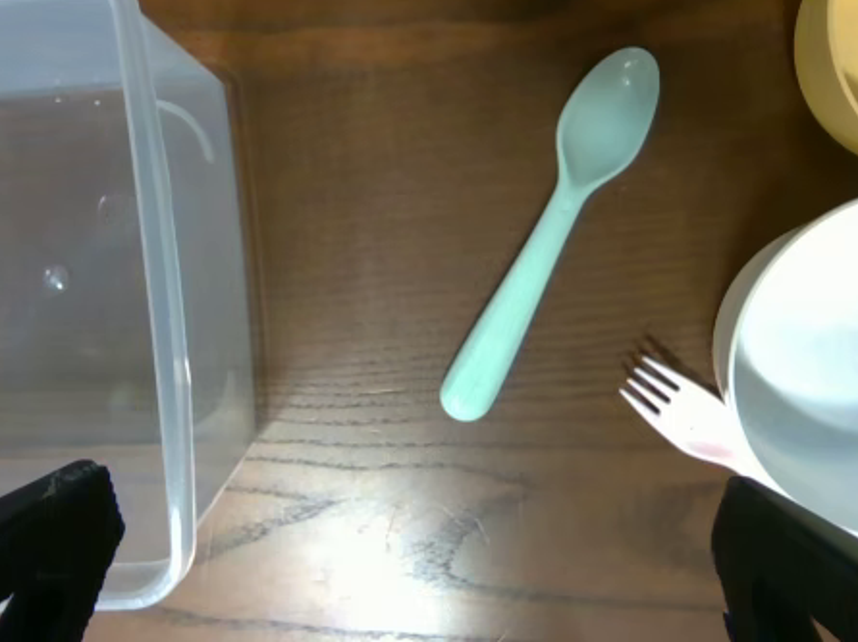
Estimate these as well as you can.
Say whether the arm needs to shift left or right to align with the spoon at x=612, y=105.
right
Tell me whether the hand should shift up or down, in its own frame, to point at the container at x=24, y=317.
down
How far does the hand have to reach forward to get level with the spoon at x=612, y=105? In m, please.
0.177
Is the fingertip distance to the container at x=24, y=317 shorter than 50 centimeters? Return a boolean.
true
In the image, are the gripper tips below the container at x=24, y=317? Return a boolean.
true
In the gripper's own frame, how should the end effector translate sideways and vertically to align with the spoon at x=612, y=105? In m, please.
right by 0.078 / up by 0.037
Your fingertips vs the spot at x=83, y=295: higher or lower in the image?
lower
